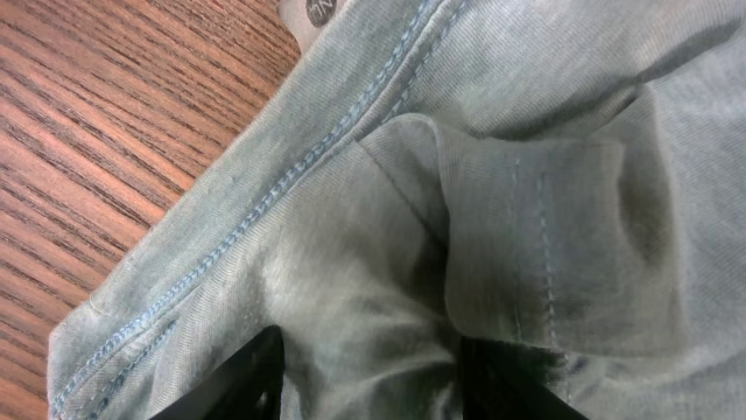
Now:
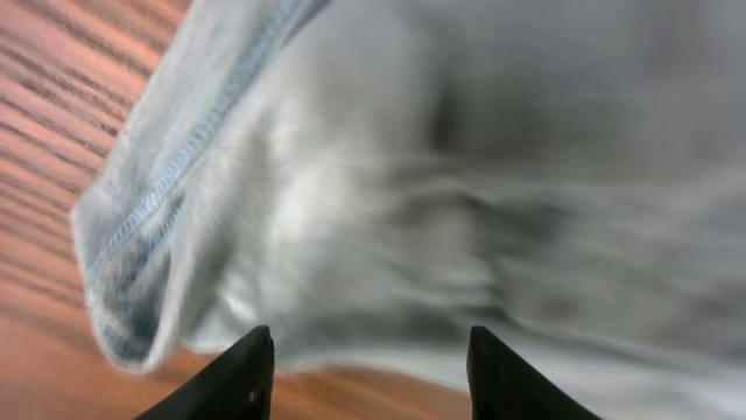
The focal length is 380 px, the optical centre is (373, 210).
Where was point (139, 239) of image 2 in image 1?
[120, 360]
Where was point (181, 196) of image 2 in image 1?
[174, 318]
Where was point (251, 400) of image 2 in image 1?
on the gripper
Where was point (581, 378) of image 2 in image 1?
out of view
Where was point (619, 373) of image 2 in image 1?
out of view
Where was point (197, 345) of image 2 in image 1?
out of view
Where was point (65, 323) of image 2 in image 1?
out of view
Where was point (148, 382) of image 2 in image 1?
out of view
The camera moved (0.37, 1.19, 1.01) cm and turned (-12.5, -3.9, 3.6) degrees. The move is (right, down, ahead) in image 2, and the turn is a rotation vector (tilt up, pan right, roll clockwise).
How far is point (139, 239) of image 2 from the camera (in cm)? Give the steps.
Same point in image 1: (120, 360)
Lens distortion: small
Without the rotation = (120, 360) rotated by (12.5, 3.9, -3.6) degrees = (176, 280)
Parallax in y = 280 - 239 = 41 px
Pixels from centre = 280 - 210 = 70 px
Depth = (focal length * move down - pixels from centre * move ahead) / parallax = (380 * 1.19 - 70 * 1.01) / 41 = (452.2 - 70.7) / 41 = 381.5 / 41 = 9.3 cm
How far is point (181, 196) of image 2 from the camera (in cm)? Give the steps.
Same point in image 1: (174, 318)
Lens distortion: small
Without the rotation = (174, 318) rotated by (12.5, 3.9, -3.6) degrees = (217, 241)
Parallax in y = 241 - 196 = 45 px
Pixels from centre = 241 - 210 = 31 px
Depth = (focal length * move down - pixels from centre * move ahead) / parallax = (380 * 1.19 - 31 * 1.01) / 45 = (452.2 - 31.31) / 45 = 420.89 / 45 = 9.4 cm
